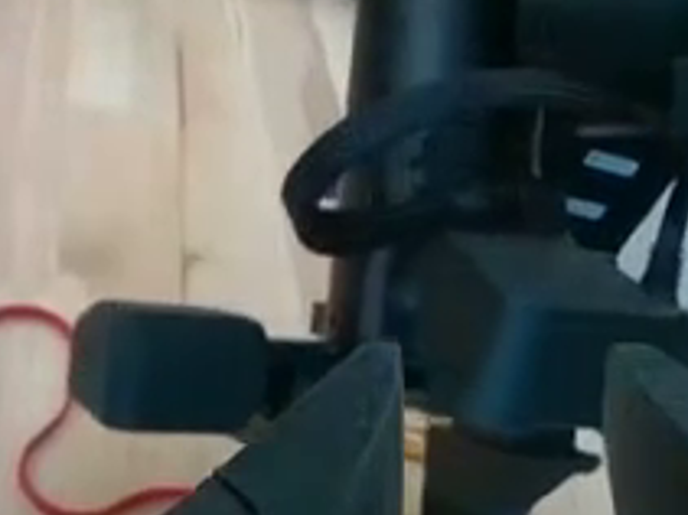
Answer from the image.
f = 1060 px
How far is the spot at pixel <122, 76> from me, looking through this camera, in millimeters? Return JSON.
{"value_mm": 469}
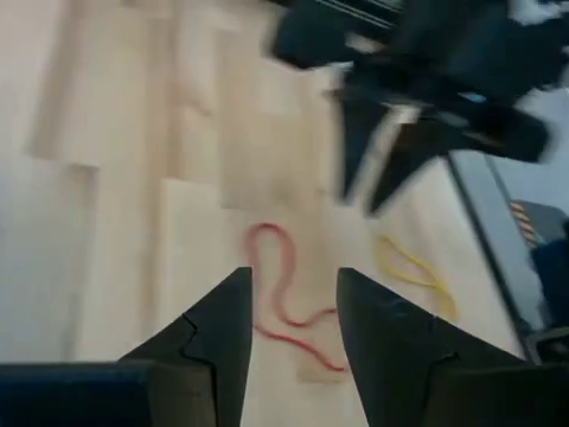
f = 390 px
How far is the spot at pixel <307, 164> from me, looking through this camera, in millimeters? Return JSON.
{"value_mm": 347}
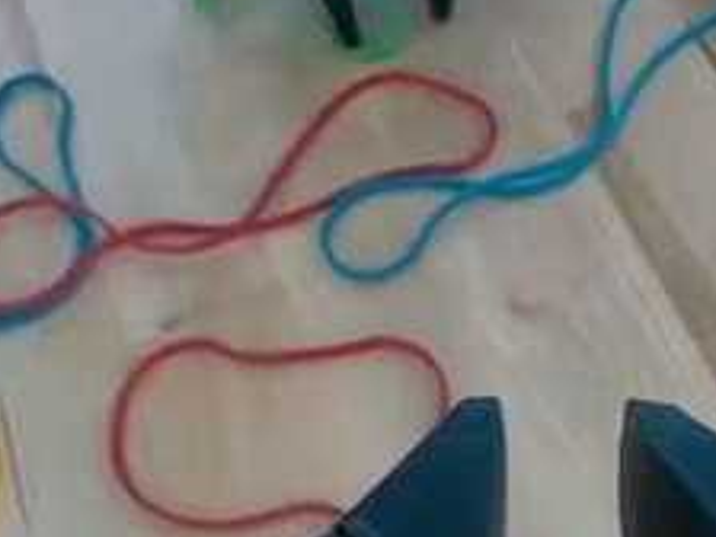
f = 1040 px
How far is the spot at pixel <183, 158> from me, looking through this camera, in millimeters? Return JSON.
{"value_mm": 301}
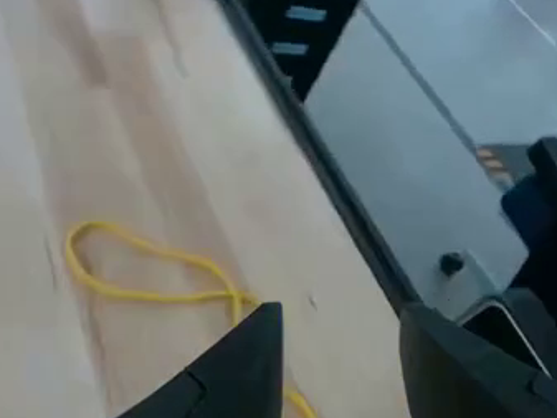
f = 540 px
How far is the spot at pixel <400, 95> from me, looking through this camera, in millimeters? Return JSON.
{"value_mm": 2240}
